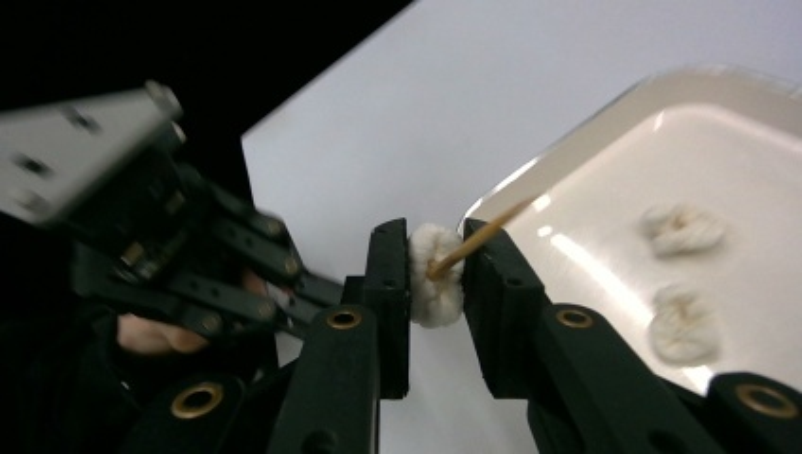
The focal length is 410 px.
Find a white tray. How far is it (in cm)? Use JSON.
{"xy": [695, 140], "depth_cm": 18.9}
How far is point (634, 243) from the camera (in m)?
0.18
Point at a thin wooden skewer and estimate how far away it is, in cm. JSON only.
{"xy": [437, 269], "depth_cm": 9.5}
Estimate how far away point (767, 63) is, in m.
0.20
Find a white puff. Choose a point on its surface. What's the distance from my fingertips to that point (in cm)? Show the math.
Where the fingertips would meet: at (432, 250), depth ≈ 11.2 cm
White puff: at (683, 331), depth ≈ 14.8 cm
Ahead = object depth - fingertip depth = 14.8 - 11.2 = 3.6 cm
Right of the fingertips ≈ 9.4 cm
Down from the fingertips ≈ 3.2 cm
Distance = sqrt(ahead^2 + right^2 + down^2) = sqrt(3.6^2 + 9.4^2 + 3.2^2) = 10.6 cm
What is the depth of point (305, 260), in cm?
29.5
